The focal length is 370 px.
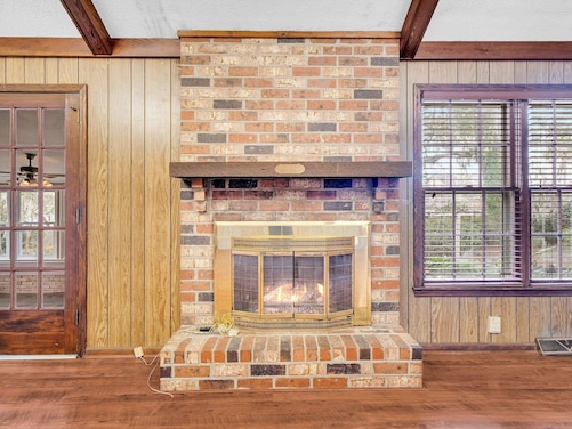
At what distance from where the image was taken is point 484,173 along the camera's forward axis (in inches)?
115

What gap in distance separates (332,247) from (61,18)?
2.46 metres

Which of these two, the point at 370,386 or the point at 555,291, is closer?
the point at 370,386

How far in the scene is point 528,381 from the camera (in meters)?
2.37

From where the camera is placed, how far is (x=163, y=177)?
288 centimetres

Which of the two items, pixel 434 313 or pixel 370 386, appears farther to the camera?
pixel 434 313

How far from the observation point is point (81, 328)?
2871 mm

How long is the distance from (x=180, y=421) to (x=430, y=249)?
2090 millimetres

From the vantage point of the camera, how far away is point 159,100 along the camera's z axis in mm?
2865

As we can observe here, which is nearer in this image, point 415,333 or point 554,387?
point 554,387

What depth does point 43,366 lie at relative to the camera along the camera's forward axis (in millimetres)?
2678

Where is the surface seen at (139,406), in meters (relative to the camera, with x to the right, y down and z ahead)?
(-0.82, 1.08, 2.14)

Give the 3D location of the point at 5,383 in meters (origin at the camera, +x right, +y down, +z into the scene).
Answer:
(-1.77, 1.07, 2.43)

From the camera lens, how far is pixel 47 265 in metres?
2.88

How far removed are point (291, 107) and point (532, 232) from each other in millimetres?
2128

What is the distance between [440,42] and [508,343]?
2375mm

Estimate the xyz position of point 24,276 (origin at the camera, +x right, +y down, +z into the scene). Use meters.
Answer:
(-1.96, 0.46, 2.88)

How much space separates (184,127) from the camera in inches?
105

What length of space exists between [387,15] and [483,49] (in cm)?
86

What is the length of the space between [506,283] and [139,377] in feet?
9.07

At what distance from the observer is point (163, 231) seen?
289cm
